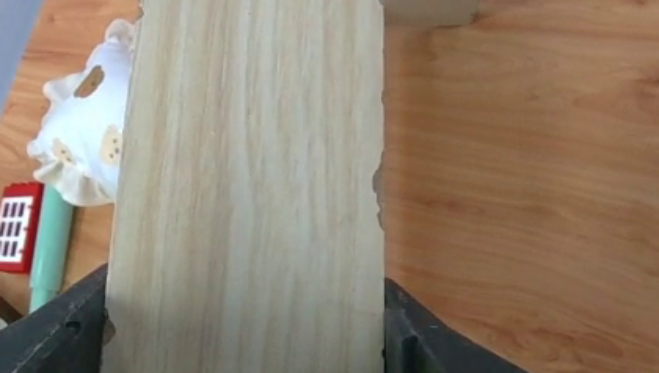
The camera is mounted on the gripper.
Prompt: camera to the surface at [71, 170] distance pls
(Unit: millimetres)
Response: 667 mm

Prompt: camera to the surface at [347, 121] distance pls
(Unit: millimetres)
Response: 126 mm

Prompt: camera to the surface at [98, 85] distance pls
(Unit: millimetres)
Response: 649 mm

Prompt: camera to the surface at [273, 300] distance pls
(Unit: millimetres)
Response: 117 mm

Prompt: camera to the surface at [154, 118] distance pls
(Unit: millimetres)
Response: 126 mm

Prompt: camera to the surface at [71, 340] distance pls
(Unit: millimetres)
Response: 102 mm

